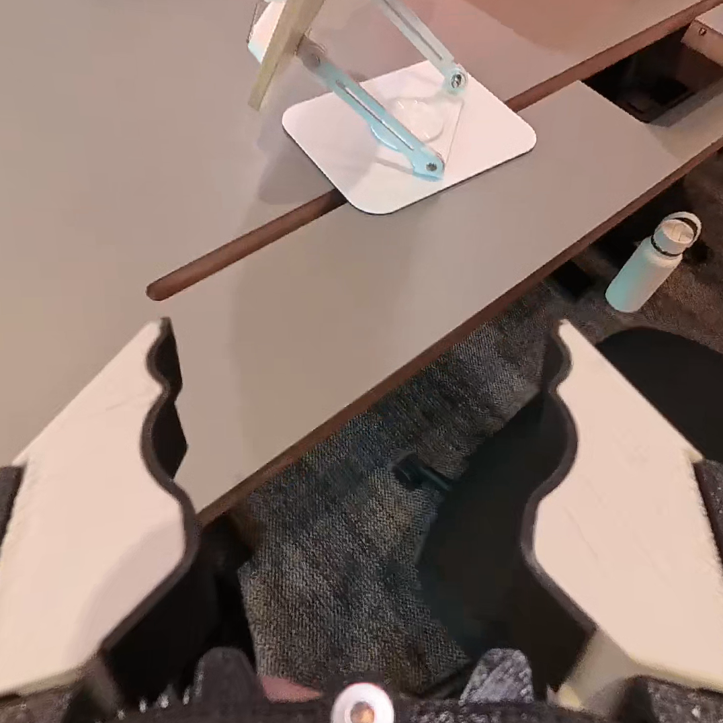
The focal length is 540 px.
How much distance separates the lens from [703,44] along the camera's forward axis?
2.379 ft

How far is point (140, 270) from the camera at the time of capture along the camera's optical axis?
43.6cm

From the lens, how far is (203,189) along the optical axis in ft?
1.593

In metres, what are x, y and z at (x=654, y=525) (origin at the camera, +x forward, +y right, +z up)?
(0.075, 0.041, -0.023)

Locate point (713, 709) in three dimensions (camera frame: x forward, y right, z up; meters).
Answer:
(0.055, 0.037, -0.036)

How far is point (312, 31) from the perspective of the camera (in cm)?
62.4

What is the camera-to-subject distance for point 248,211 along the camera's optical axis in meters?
0.478

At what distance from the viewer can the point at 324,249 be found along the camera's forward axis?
463mm

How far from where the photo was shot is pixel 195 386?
390 millimetres

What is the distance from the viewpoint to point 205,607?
0.073 meters

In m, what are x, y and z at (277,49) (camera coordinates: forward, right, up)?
(0.330, -0.051, 0.190)

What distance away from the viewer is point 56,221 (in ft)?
1.490
